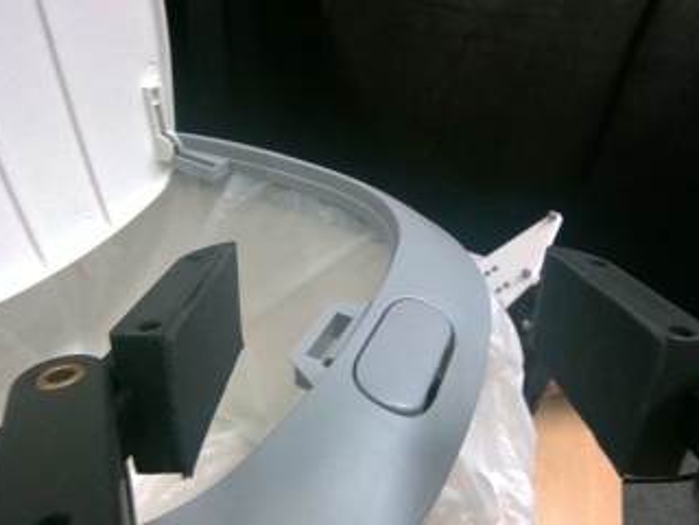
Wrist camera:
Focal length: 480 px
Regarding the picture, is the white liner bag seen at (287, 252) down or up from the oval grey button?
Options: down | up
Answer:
up
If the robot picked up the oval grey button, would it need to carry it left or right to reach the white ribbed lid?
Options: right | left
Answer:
left
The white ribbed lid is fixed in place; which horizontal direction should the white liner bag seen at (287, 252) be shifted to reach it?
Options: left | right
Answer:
left
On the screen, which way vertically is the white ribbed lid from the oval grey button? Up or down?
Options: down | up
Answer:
up
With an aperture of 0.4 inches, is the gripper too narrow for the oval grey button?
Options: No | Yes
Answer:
Yes
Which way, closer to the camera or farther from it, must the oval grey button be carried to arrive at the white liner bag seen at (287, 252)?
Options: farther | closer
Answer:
farther
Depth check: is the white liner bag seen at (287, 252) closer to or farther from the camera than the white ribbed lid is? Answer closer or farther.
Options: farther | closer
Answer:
farther
